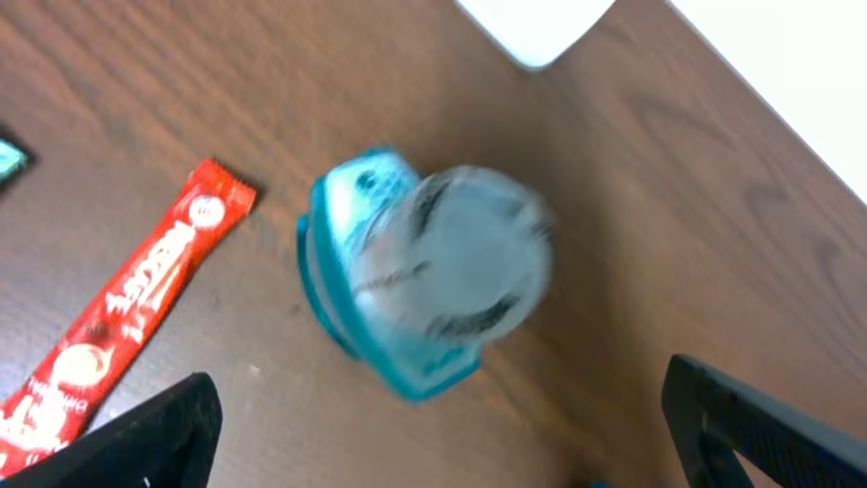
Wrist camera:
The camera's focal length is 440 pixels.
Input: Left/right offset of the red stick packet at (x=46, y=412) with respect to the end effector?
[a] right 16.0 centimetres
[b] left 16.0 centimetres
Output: [b]
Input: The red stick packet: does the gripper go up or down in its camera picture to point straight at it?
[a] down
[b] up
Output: [a]
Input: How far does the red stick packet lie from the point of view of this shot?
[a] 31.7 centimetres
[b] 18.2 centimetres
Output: [b]
